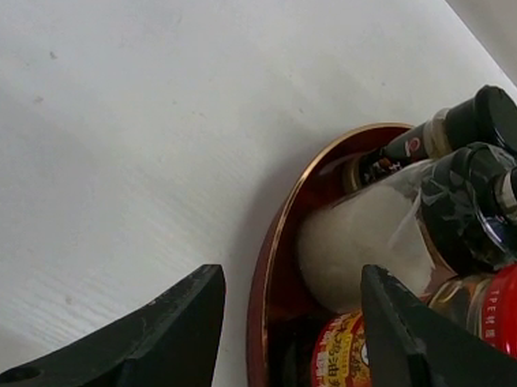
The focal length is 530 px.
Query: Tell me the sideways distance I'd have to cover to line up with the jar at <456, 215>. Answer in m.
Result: Right by 0.065 meters.
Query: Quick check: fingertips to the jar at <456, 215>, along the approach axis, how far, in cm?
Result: About 5.5 centimeters.
